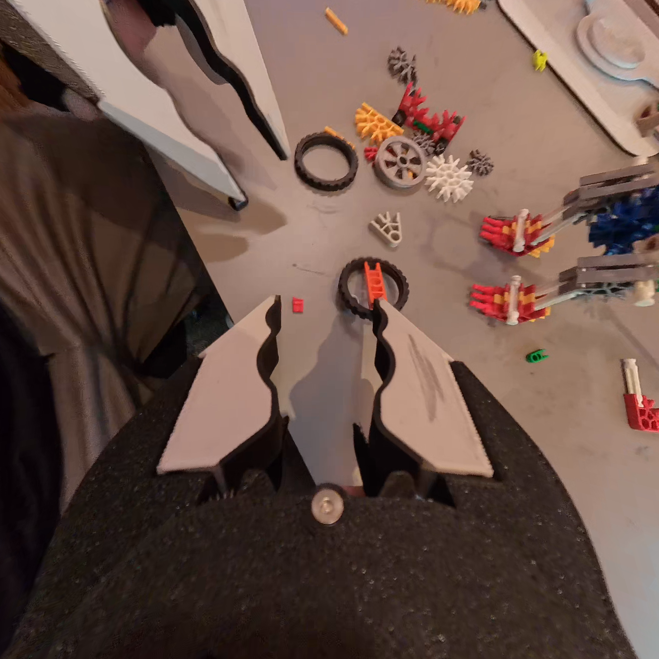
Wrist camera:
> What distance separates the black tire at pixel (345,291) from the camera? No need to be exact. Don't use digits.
One hundred sixty-seven millimetres
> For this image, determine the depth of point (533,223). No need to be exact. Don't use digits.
One hundred ninety-one millimetres
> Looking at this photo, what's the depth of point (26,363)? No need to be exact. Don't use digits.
One hundred eighty-eight millimetres
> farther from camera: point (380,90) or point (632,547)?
Point (380,90)
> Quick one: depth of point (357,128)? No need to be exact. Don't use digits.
Two hundred six millimetres
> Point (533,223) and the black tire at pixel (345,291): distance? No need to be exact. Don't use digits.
One hundred forty-three millimetres
